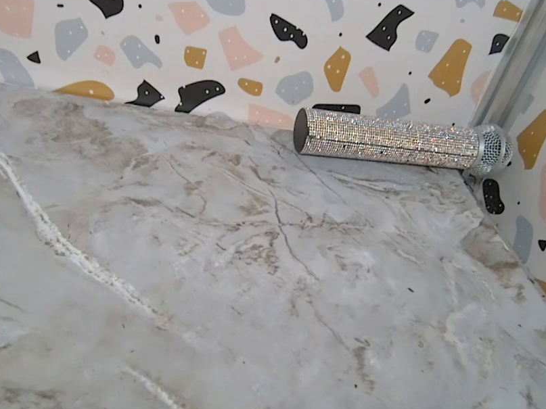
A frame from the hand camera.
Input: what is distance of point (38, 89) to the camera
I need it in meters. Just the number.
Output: 0.460
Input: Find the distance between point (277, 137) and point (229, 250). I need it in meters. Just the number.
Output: 0.170
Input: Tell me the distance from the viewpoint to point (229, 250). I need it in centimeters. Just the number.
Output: 30.7
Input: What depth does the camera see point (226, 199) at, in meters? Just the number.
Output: 0.351
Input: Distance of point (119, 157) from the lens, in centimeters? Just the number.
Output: 36.5
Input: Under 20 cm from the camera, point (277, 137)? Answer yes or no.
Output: No
